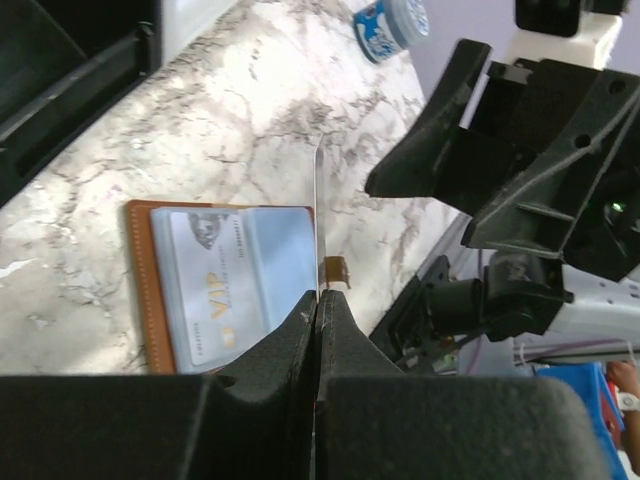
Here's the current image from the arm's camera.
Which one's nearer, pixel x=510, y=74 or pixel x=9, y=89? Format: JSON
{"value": "pixel x=9, y=89"}
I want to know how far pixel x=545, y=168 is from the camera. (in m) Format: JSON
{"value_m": 0.204}
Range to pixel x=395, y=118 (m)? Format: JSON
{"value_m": 0.562}
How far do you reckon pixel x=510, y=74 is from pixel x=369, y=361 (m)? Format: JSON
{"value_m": 0.242}
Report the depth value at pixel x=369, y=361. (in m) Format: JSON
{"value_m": 0.083}
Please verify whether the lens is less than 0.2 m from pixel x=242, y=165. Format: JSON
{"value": false}
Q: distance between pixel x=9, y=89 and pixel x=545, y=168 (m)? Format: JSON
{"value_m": 0.252}
